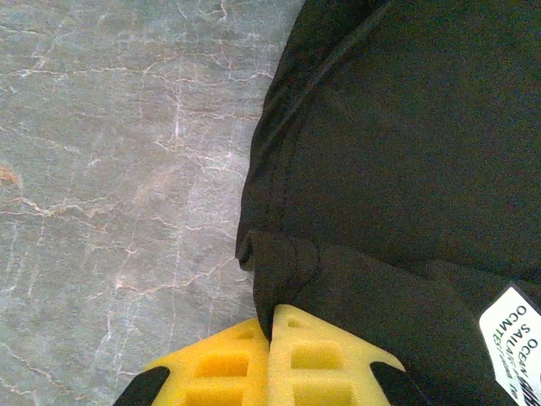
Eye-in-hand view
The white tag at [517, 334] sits 12 centimeters from the camera.
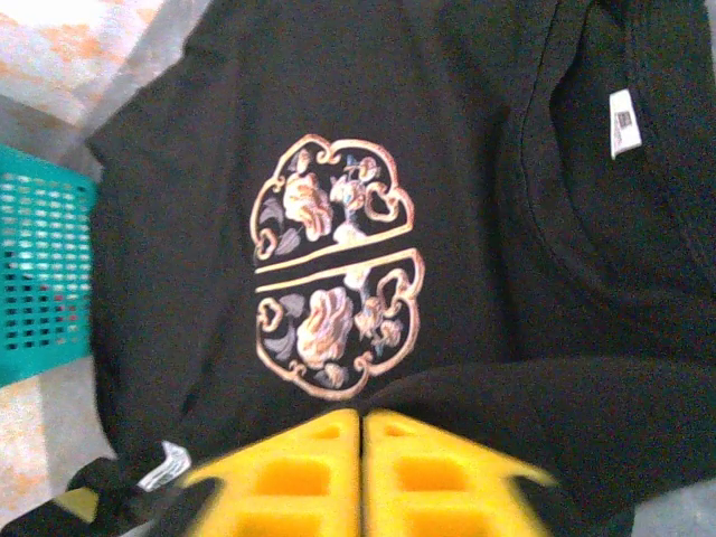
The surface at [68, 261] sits 44 centimeters from the camera.
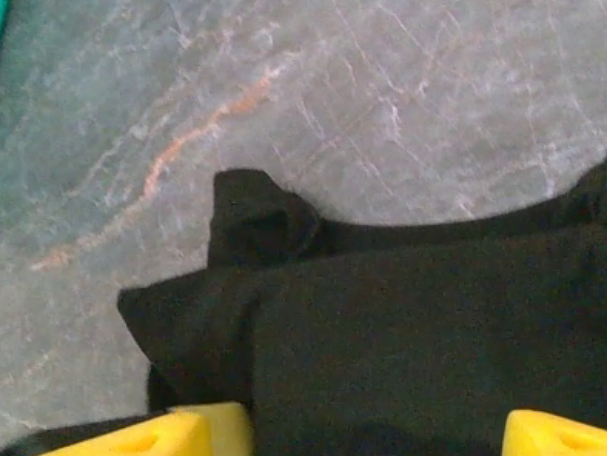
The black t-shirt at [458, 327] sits 16 centimeters from the camera.
